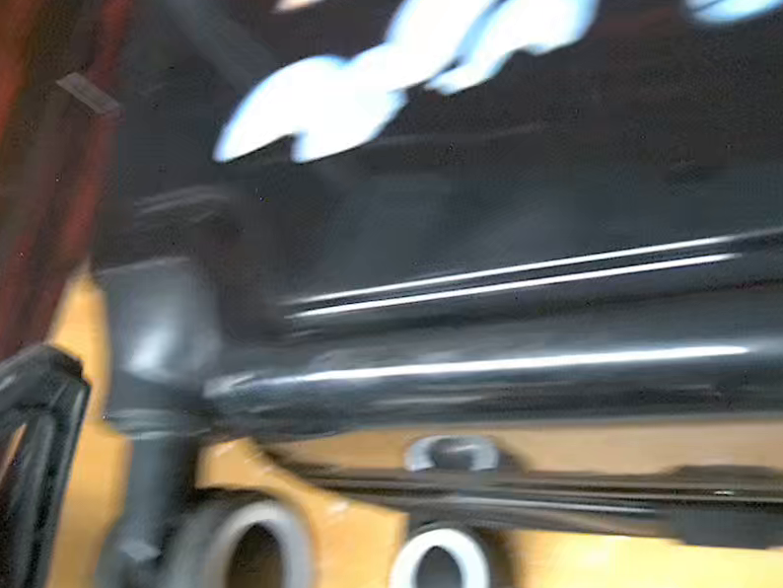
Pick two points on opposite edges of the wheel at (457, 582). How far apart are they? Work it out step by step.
Actual size: about 6.4 cm
Edge pixels: (390, 582), (514, 582)
Size in the image = 514 - 390 = 124 px
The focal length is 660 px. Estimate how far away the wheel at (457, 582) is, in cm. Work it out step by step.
Depth = focal length * actual size / size in the image = 660 * 6.4 / 124 = 34.1 cm
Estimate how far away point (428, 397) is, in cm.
14.6
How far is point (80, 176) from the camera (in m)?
0.734
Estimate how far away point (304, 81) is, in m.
0.179
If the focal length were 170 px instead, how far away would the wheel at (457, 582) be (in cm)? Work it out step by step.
Depth = focal length * actual size / size in the image = 170 * 6.4 / 124 = 8.8 cm
